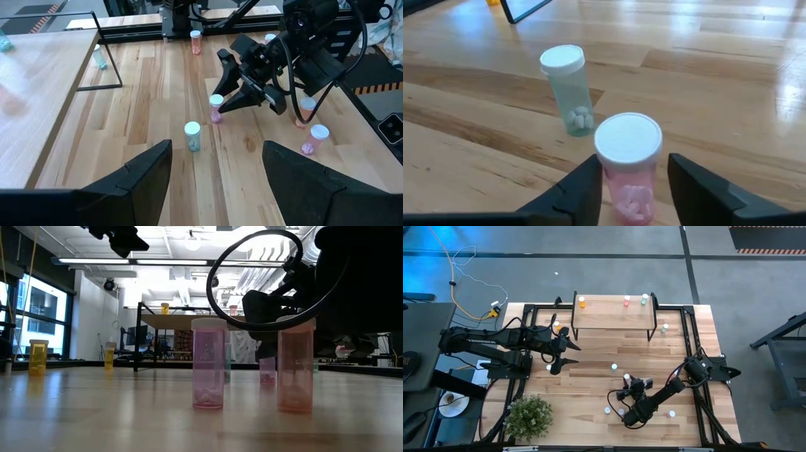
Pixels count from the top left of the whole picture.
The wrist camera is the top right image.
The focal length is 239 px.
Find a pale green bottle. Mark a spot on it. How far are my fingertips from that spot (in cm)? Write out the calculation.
Where the fingertips would meet: at (639, 161), depth ≈ 10.9 cm
Pale green bottle: at (569, 93), depth ≈ 15.0 cm
Ahead = object depth - fingertip depth = 15.0 - 10.9 = 4.1 cm
Right of the fingertips ≈ -4.0 cm
Down from the fingertips ≈ -3.7 cm
Straight-line distance = √(ahead² + right² + down²) = √(4.1² + (-4.0)² + (-3.7)²) = 6.8 cm
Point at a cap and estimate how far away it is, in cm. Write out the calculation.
Position in the image: (628, 139)
Edges: (594, 141), (661, 141)
Apparent span = 661 - 594 = 67 px
Physical span ≈ 2.5 cm
Distance = focal length × physical span / apparent span = 239 × 2.5 / 67 = 8.9 cm
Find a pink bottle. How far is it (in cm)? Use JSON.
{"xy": [629, 191], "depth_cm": 10.0}
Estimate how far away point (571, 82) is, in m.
0.145
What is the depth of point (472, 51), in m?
0.299
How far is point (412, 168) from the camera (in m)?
0.171
